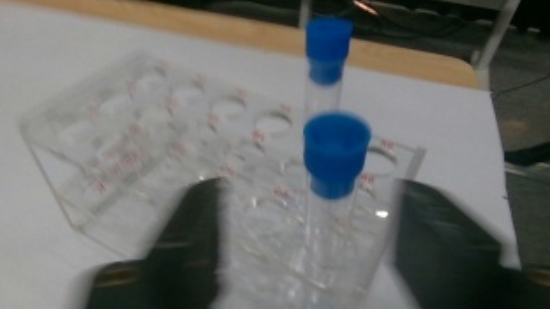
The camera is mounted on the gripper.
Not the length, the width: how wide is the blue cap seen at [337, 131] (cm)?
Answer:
1.5 centimeters
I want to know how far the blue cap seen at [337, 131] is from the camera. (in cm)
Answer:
9.4 centimeters
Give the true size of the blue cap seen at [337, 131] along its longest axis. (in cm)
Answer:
2.3 centimeters
